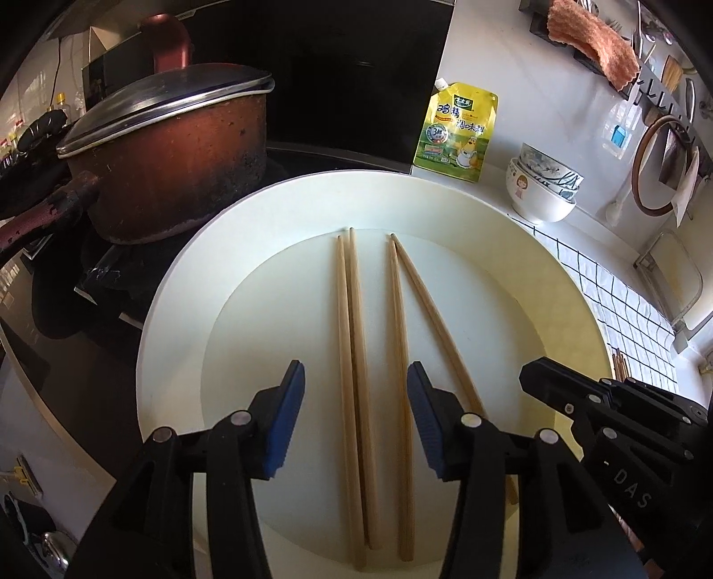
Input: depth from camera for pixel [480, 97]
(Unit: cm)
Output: Its depth is about 33.3 centimetres.
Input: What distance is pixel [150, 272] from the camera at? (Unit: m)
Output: I'd estimate 0.159 metres.
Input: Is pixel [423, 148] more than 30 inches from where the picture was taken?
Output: no
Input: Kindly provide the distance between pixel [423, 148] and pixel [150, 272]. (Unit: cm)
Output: ~43.2 centimetres
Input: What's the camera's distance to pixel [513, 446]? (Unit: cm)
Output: Looks like 6.8 centimetres.
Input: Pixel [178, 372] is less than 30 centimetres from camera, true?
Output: yes
